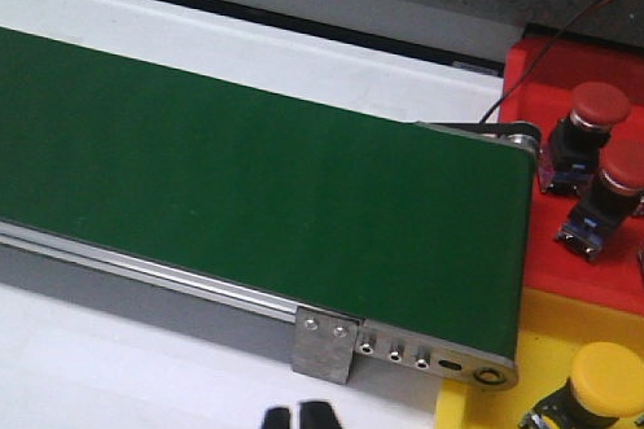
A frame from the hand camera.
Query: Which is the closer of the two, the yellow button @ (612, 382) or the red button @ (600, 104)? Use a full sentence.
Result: Between the yellow button @ (612, 382) and the red button @ (600, 104), the one that comes first in depth is the yellow button.
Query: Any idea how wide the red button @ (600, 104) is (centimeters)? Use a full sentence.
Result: The physical width of the red button @ (600, 104) comes out to 3.5 centimeters.
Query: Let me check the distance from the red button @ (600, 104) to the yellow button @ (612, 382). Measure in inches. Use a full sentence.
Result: The distance separating the red button @ (600, 104) and the yellow button @ (612, 382) is roughly 7.9 inches.
